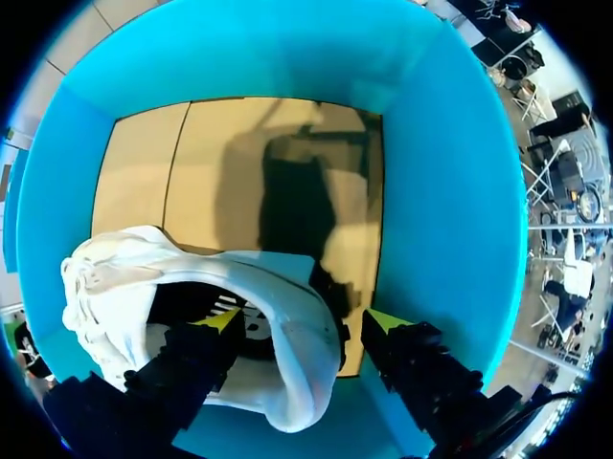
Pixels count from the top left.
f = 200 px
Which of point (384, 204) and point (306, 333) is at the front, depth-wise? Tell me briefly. Between point (384, 204) and point (306, 333), the one closer to the camera is point (306, 333).
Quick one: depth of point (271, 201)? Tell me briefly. Along the camera's viewing axis, point (271, 201) is 173 mm out.
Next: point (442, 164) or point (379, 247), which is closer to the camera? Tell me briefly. Comparing point (442, 164) with point (379, 247), the nearer to the camera is point (442, 164).
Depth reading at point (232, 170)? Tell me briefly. Point (232, 170) lies at roughly 171 mm from the camera.
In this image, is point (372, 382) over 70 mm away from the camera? Yes.
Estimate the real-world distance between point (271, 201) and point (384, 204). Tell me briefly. The distance separating point (271, 201) and point (384, 204) is roughly 103 mm.
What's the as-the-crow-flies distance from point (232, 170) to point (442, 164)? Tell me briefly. Point (232, 170) and point (442, 164) are 167 mm apart.
